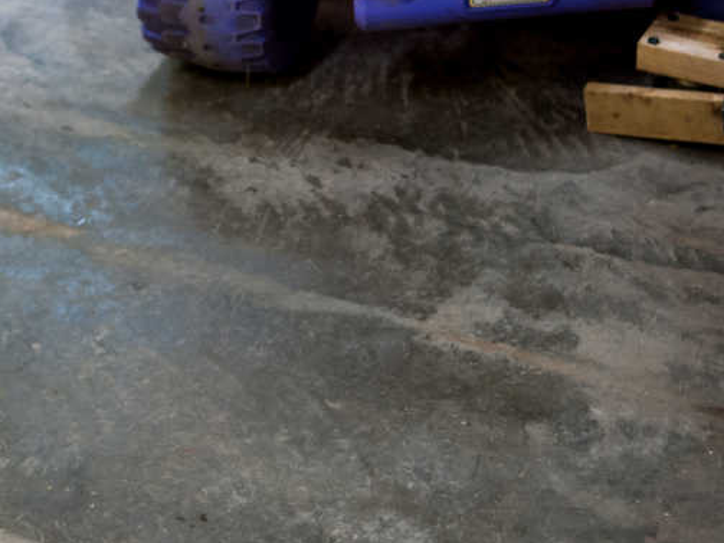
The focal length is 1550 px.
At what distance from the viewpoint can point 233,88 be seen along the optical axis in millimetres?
4110

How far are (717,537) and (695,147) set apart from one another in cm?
126

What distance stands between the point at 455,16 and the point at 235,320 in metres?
1.02

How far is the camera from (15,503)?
2910mm

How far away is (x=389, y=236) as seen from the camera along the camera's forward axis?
11.7 ft

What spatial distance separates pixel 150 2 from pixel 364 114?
0.63 meters

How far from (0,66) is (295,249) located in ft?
3.97

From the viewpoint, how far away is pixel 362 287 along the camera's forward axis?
3.42 m

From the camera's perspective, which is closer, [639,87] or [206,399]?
[206,399]

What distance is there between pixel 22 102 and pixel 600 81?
4.98 ft

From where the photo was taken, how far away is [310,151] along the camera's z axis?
3862 mm

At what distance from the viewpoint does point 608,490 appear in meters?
2.94

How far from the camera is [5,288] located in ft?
11.3

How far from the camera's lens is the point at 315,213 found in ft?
12.0

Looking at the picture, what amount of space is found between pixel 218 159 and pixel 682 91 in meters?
1.13

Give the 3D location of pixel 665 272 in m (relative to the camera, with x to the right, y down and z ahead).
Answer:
(0.65, 0.00, 3.46)

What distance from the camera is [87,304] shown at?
3.39m

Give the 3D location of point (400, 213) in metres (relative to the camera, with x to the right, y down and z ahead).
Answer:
(0.09, -0.14, 3.64)

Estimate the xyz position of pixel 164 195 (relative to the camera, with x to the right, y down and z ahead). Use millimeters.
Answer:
(-478, -184, 3719)
